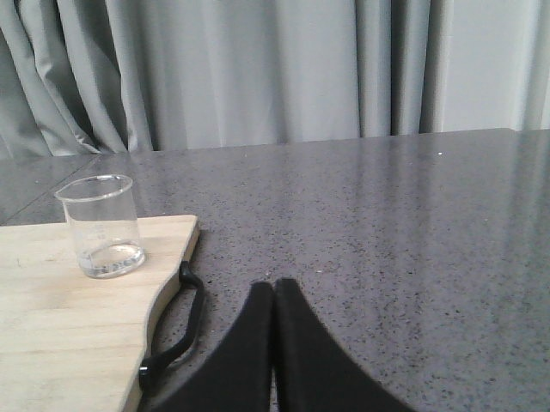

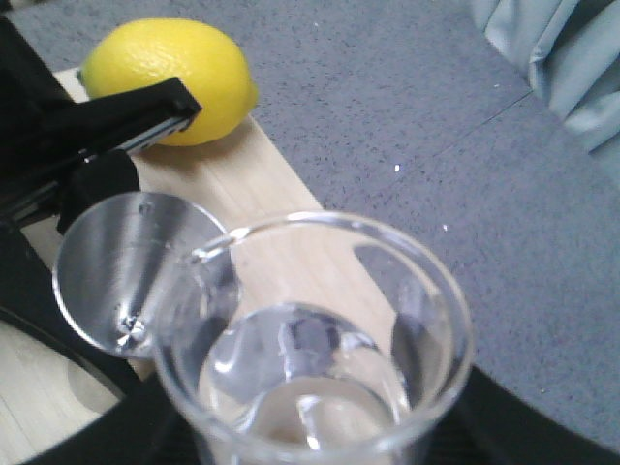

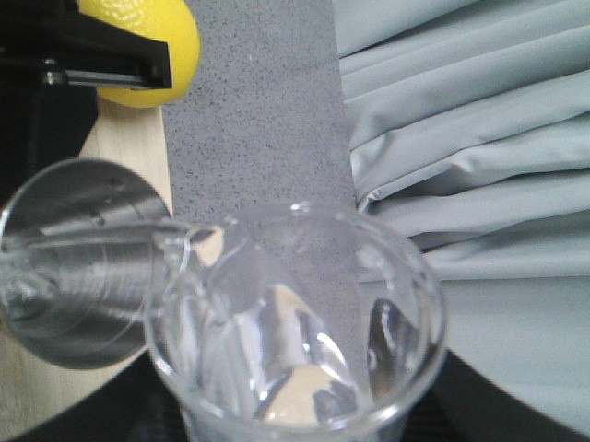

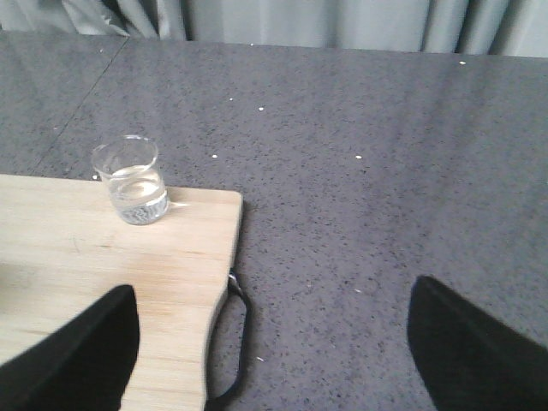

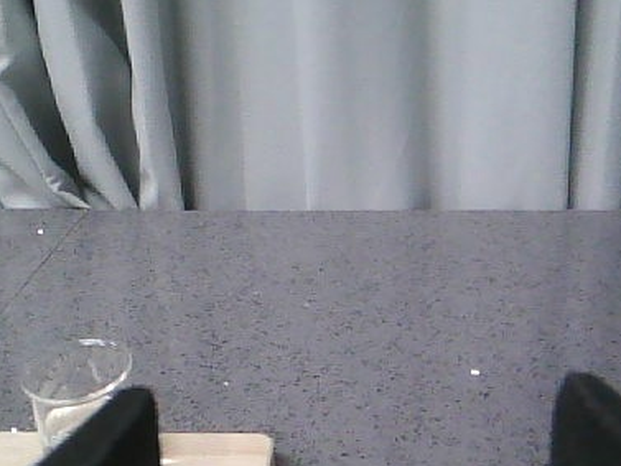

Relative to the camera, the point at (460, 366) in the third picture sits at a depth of 0.082 m.
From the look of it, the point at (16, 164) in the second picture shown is 0.158 m from the camera.
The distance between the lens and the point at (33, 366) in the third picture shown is 0.202 m.
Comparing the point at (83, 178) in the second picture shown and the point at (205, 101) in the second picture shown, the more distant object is the point at (205, 101) in the second picture shown.
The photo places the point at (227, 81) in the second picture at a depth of 0.244 m.
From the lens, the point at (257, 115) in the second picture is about 0.340 m away.
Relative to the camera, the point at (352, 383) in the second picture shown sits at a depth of 0.103 m.
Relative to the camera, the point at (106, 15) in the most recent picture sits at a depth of 0.680 m.
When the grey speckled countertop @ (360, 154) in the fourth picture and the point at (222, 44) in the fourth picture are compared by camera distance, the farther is the point at (222, 44) in the fourth picture.
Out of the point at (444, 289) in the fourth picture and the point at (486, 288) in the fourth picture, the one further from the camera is the point at (486, 288) in the fourth picture.
